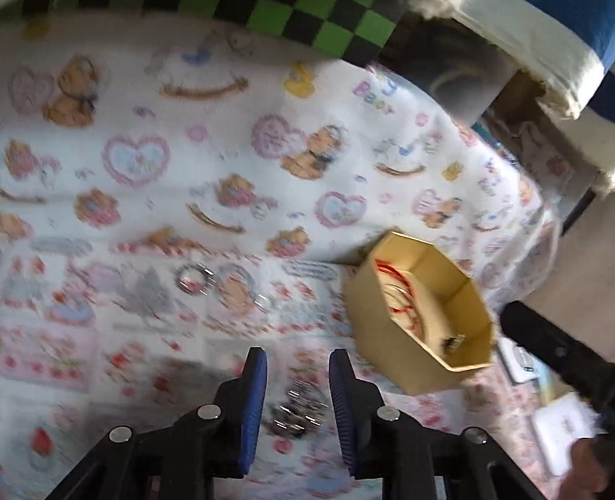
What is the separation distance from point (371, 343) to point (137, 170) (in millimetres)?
172

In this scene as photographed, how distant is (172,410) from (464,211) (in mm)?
262

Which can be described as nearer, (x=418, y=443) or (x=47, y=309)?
(x=418, y=443)

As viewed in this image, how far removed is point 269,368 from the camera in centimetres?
15.2

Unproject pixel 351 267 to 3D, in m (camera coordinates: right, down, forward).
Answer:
(0.037, 0.014, 0.246)

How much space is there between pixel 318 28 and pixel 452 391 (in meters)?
0.245

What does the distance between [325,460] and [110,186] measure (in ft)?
0.617

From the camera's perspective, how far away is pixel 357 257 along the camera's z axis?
24.5 cm

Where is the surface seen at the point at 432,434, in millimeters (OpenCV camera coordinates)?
(35, 50, 64)

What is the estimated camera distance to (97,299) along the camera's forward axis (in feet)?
0.427

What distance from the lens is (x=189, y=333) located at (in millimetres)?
146

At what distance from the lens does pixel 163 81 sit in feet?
0.349

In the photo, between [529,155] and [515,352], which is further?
[529,155]

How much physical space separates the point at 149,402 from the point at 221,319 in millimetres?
64

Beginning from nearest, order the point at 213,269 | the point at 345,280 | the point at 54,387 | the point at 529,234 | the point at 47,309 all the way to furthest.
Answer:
the point at 54,387
the point at 47,309
the point at 213,269
the point at 345,280
the point at 529,234

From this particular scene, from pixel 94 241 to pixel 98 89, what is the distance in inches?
3.83

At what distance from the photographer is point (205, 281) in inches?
6.86

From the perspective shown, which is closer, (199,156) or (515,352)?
(199,156)

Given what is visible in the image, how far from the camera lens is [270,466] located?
11.3 cm

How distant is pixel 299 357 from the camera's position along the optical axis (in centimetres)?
16.5

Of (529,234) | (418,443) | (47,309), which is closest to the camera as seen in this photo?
(418,443)

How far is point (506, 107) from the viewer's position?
1.099ft

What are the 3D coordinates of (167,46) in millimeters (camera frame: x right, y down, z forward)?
(-58, -90, 94)
